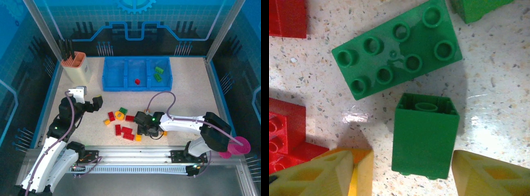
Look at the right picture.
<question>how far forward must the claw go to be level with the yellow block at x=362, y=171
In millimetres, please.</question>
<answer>roughly 7 millimetres</answer>
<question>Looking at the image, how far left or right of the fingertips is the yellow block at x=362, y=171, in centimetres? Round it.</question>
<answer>left: 3 centimetres</answer>
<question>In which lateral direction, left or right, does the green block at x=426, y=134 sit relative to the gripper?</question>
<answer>right</answer>
